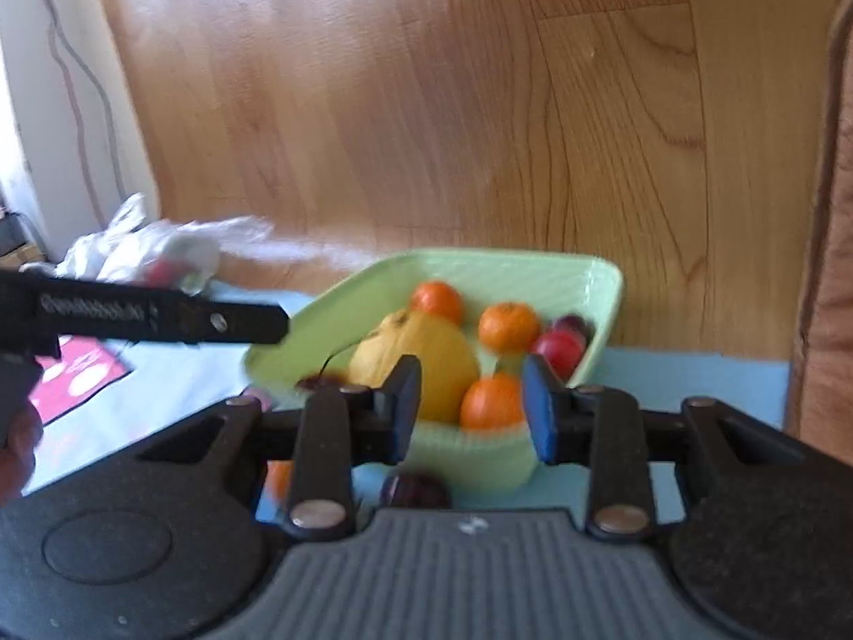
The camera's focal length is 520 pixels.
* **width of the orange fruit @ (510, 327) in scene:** 36 mm
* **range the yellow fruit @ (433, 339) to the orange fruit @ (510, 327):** 69 mm
